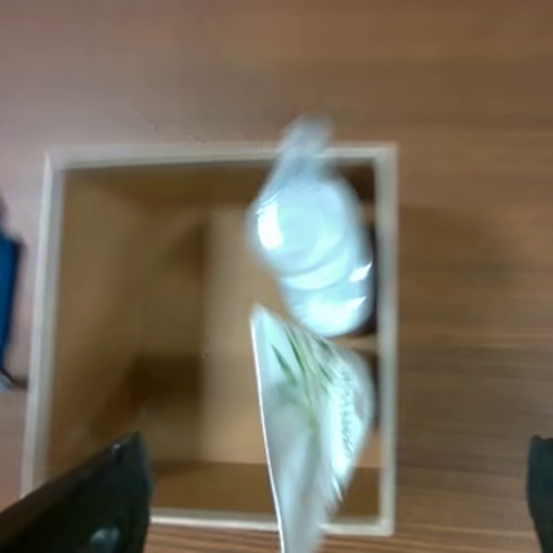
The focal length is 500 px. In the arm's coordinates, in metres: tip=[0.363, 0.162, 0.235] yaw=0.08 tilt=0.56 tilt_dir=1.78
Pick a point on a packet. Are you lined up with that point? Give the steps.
Packet: pixel (314, 375)
Spot straight below the gripper: (376, 386)
Offset right in the picture ≈ -0.019 m
Offset up in the picture ≈ 0.010 m
Picture right, in the arm's axes = (cos(yaw), sin(yaw)) = (cos(0.08), sin(0.08)) = (0.997, 0.080)
Picture up, in the arm's axes = (-sin(yaw), cos(yaw)) = (-0.080, 0.997)
Move = offset right × picture right + offset up × picture up = -0.019 × (0.997, 0.080) + 0.010 × (-0.080, 0.997) = (-0.020, 0.008) m
Goal = tip + move = (0.363, 0.162) + (-0.020, 0.008) = (0.343, 0.170) m
Distance to move = √((-0.020)² + 0.008²) = 0.022 m
Lined up (within 0.02 m)? 0.022 ≥ 0.02, so no
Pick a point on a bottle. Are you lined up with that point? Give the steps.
Bottle: pixel (306, 232)
Spot straight below the gripper: (376, 386)
Offset right in the picture ≈ -0.024 m
Offset up in the picture ≈ 0.062 m
Picture right, in the arm's axes = (cos(yaw), sin(yaw)) = (cos(0.08), sin(0.08)) = (0.997, 0.080)
Picture up, in the arm's axes = (-sin(yaw), cos(yaw)) = (-0.080, 0.997)
Move = offset right × picture right + offset up × picture up = -0.024 × (0.997, 0.080) + 0.062 × (-0.080, 0.997) = (-0.029, 0.060) m
Goal = tip + move = (0.363, 0.162) + (-0.029, 0.060) = (0.334, 0.222) m
Distance to move = √((-0.029)² + 0.060²) = 0.067 m
Lined up (within 0.02 m)? 0.067 ≥ 0.02, so no
